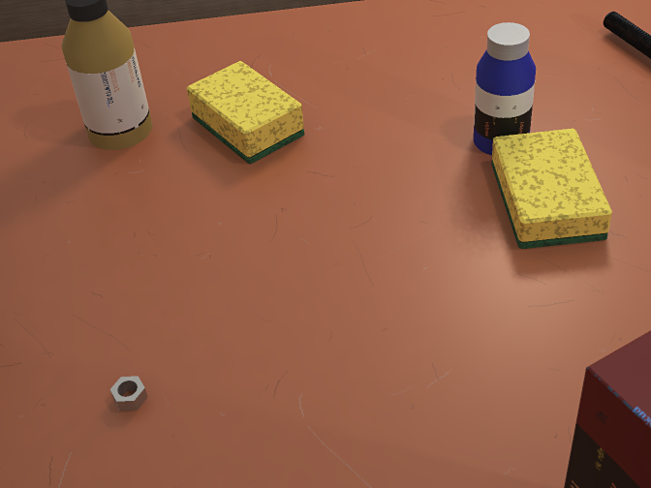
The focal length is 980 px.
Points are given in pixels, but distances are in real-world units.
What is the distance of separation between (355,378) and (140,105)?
0.314 meters

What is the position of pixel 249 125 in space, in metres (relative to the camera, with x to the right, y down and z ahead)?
(-0.059, -0.092, 0.760)

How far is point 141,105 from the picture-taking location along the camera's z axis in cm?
79.4

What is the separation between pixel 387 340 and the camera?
637 millimetres

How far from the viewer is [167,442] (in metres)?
0.591

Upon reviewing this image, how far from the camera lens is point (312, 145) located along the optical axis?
0.789 metres

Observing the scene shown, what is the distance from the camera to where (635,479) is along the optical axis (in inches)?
16.04

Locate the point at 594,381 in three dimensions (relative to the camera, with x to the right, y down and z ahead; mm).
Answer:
(110, 57, 404)

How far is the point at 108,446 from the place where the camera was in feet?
1.942

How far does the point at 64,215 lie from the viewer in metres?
0.749

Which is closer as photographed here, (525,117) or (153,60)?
(525,117)

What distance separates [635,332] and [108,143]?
435 mm

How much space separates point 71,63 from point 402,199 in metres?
0.276

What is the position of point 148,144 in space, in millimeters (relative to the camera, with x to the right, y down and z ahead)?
(-146, -82, 805)

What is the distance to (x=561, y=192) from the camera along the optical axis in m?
0.688

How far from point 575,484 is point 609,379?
3.17 inches

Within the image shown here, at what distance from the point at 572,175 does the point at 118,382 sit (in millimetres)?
345

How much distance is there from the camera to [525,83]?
0.719 m

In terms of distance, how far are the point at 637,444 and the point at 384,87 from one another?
1.637 ft
